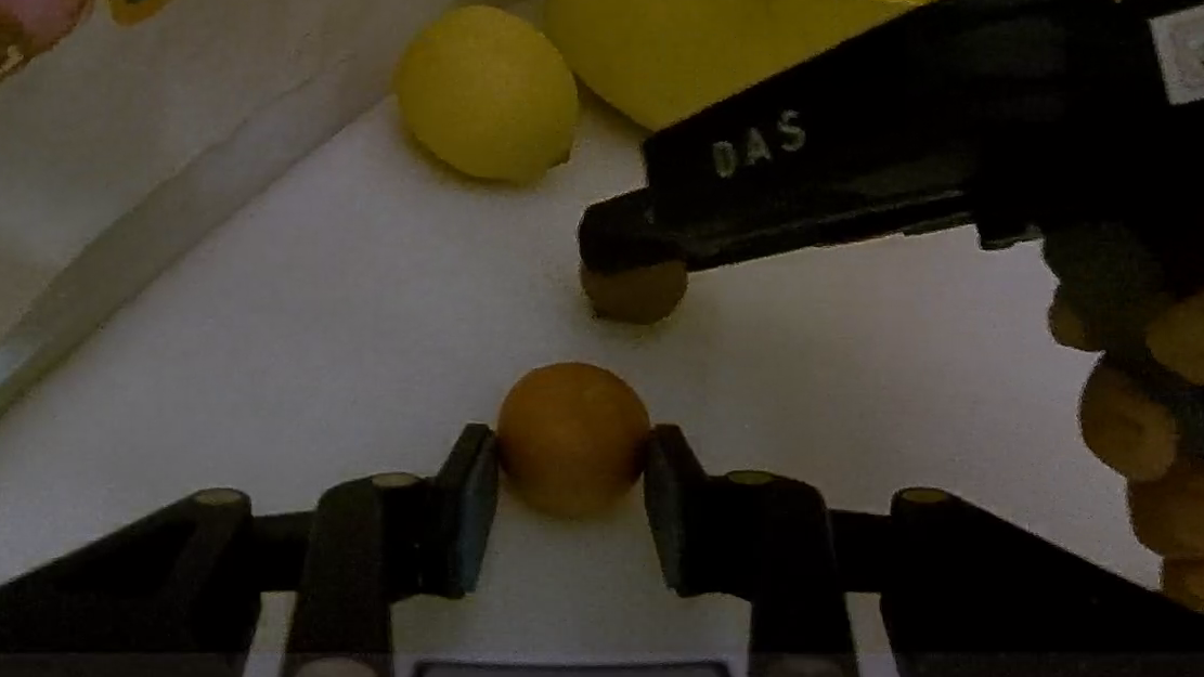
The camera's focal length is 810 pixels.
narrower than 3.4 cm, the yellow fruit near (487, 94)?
No
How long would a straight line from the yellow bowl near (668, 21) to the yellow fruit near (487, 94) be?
7 cm
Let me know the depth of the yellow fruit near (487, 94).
24 cm
